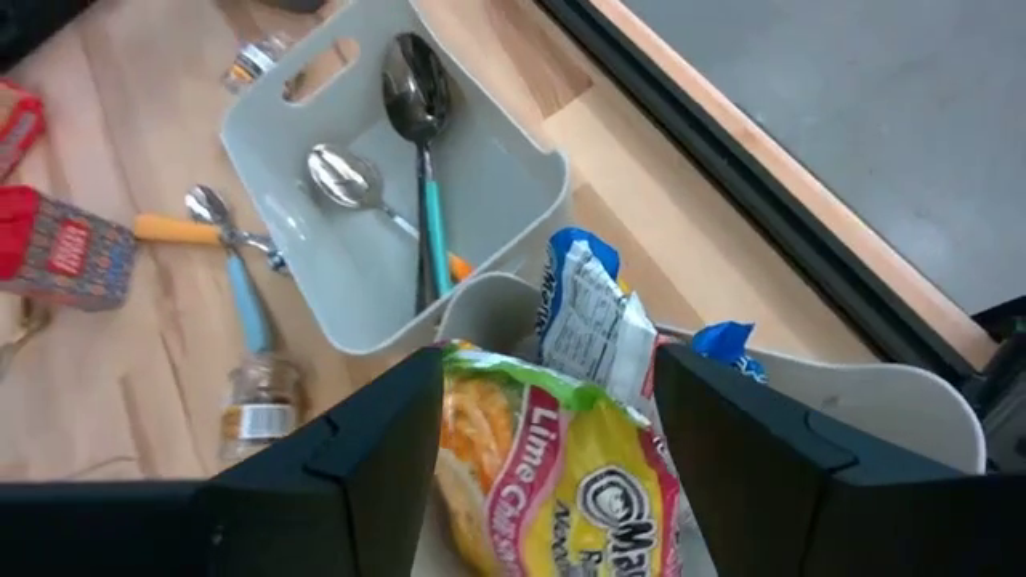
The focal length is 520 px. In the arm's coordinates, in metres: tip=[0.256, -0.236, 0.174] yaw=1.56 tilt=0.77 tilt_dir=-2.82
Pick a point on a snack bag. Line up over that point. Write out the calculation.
Snack bag: at (561, 488)
Going straight down, the gripper lands at: (604, 409)
Gap right in the image ≈ -0.017 m
Gap up in the image ≈ -0.023 m
Image right, in the arm's axes = (cos(yaw), sin(yaw)) = (cos(1.56), sin(1.56)) = (0.011, 1.000)
Image up, in the arm's axes = (-sin(yaw), cos(yaw)) = (-1.000, 0.011)
Move = gap right × image right + gap up × image up = -0.017 × (0.011, 1.000) + (-0.023) × (-1.000, 0.011) = (0.023, -0.017) m
Target = tip + move = (0.256, -0.236) + (0.023, -0.017) = (0.279, -0.253) m
Distance to move = √(0.023² + (-0.017)²) = 0.029 m
Already lined up (within 0.02 m)? 0.029 ≥ 0.02, so no
